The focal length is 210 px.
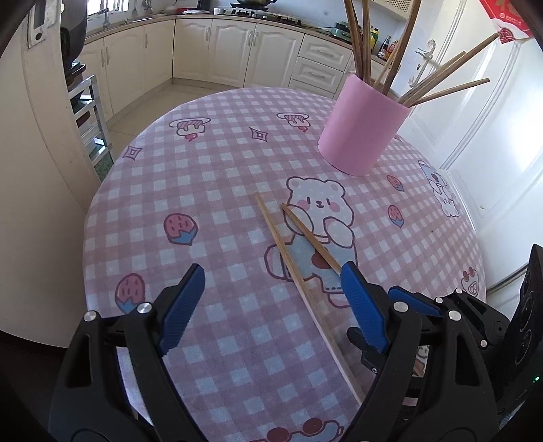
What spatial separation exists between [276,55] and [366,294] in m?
1.86

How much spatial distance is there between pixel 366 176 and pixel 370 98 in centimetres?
10.9

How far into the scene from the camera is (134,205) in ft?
0.50

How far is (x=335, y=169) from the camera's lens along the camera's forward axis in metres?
0.24

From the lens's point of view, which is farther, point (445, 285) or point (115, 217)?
point (445, 285)

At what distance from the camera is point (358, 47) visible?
0.439 feet

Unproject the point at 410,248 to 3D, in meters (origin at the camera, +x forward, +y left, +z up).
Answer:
(0.196, -0.153, -0.043)

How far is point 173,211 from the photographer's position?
16.0 cm

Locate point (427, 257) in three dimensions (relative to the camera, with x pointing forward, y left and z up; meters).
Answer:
(0.193, -0.181, -0.057)

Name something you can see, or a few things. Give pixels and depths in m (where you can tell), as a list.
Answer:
- white door (492, 119)
- pink cup (363, 133): 0.196 m
- longer-showing chopstick (299, 286): 0.147 m

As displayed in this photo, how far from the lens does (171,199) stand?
0.17 metres

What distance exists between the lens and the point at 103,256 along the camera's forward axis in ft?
0.39

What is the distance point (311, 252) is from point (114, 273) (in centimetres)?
15.8

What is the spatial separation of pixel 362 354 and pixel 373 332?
0.231ft

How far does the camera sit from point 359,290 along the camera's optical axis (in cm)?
8.7

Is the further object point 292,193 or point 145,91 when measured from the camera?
point 145,91

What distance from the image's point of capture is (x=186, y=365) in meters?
0.10

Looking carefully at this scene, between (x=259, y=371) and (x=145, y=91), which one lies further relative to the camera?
(x=145, y=91)
